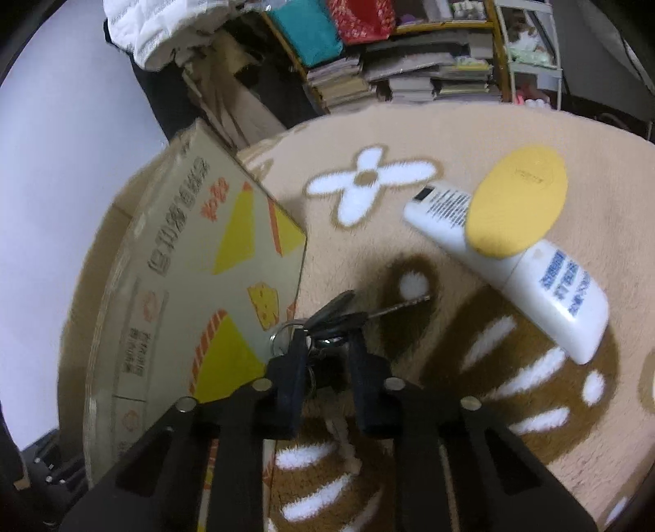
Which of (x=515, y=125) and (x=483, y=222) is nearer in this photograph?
(x=483, y=222)

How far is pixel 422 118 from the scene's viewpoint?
20.8 centimetres

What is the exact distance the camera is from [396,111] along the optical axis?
0.233 metres

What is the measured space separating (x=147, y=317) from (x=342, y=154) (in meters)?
0.214

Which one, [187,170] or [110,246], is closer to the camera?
[187,170]

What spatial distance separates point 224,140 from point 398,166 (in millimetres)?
853

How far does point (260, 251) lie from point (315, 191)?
9.9 centimetres

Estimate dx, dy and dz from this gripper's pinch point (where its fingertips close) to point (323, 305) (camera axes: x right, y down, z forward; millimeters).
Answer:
(-3, -17, 21)

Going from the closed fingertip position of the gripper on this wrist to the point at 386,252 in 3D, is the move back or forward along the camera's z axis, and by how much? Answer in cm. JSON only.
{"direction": "forward", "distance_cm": 1.9}

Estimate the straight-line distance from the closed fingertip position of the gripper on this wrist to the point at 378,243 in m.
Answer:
0.067

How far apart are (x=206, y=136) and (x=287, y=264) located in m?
0.090

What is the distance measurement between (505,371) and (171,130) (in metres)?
1.021

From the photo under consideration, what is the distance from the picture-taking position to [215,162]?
0.336 ft

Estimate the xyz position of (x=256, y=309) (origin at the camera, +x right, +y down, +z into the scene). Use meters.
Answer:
(-0.036, 0.019, 0.124)

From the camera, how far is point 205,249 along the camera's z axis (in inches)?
3.80

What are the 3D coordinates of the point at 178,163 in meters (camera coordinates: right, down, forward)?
(-0.061, -0.044, 0.083)

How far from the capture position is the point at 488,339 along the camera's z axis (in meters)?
0.103

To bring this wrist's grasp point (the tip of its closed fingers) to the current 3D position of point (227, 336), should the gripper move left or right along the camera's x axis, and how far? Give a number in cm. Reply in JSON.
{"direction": "left", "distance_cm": 4.5}

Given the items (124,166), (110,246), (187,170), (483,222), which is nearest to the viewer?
(187,170)

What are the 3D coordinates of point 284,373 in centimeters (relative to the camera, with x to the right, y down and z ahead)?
(-1.5, 3.5, 8.2)

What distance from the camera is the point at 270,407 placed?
0.069m

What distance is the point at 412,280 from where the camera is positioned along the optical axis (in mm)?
133

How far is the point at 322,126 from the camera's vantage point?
28.0 cm

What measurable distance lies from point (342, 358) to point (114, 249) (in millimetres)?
200

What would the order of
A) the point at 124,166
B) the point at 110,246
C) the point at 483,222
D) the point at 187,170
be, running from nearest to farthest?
the point at 187,170
the point at 483,222
the point at 110,246
the point at 124,166

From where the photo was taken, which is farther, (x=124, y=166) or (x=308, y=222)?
(x=124, y=166)

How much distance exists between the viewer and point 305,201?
20.5 centimetres
